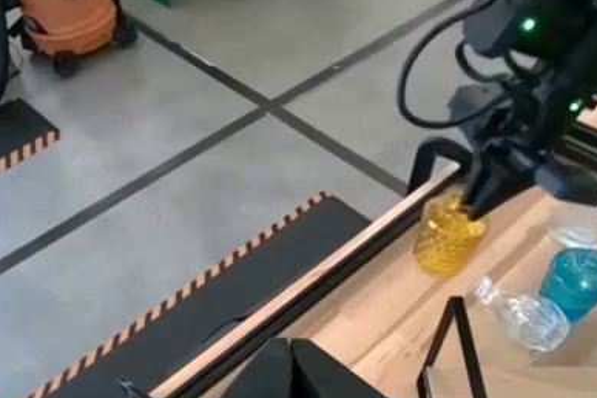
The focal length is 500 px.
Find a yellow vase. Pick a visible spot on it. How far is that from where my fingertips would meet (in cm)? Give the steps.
Where the fingertips would meet: pixel (294, 361), depth ~ 11.0 cm
Yellow vase: pixel (452, 233), depth ~ 59.3 cm
Forward = object depth - fingertip depth = 59.3 - 11.0 = 48.3 cm
Right of the fingertips ~ 23.3 cm
Down from the fingertips ~ -6.7 cm
Straight-line distance = sqrt(forward**2 + right**2 + down**2) = sqrt(48.3**2 + 23.3**2 + (-6.7)**2) = 54.0 cm
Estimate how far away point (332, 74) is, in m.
2.537
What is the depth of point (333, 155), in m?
2.161
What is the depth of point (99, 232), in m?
1.982
